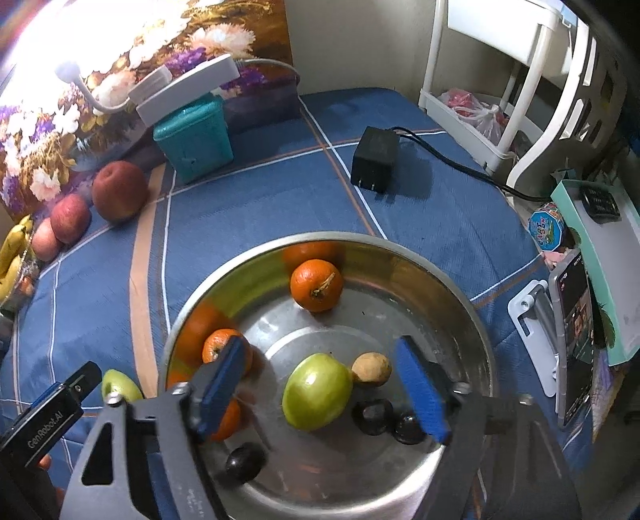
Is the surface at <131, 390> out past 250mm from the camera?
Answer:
No
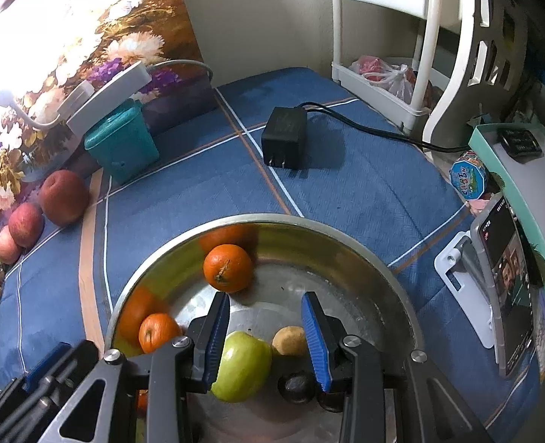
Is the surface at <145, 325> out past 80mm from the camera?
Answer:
Yes
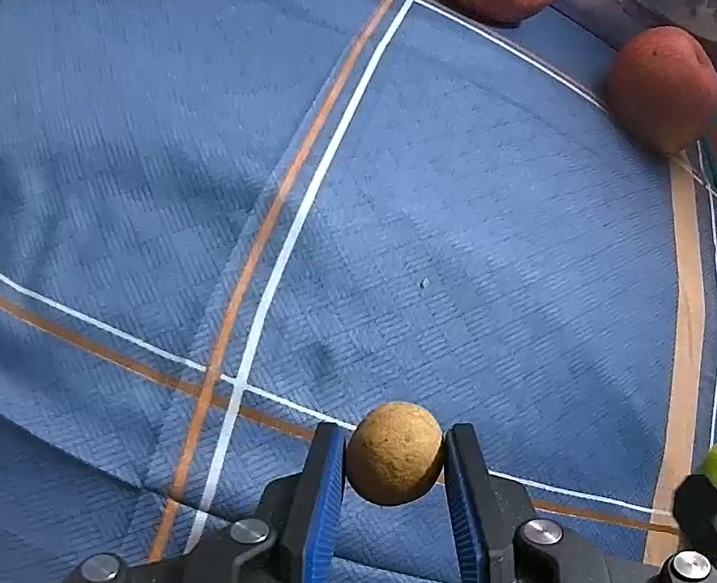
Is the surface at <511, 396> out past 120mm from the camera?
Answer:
Yes
